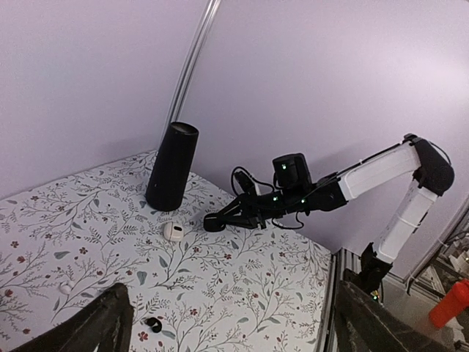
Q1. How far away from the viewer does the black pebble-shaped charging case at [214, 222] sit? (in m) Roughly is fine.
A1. Maybe 0.57 metres.

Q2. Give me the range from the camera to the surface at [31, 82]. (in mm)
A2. The depth is 362 millimetres.

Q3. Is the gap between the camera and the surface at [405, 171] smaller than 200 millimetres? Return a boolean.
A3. False

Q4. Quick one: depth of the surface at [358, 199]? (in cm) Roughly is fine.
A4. The depth is 69 centimetres.

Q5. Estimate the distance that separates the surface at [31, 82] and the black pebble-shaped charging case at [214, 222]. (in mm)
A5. roughly 505 millimetres

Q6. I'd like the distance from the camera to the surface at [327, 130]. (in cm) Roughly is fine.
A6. Estimated at 69 centimetres.

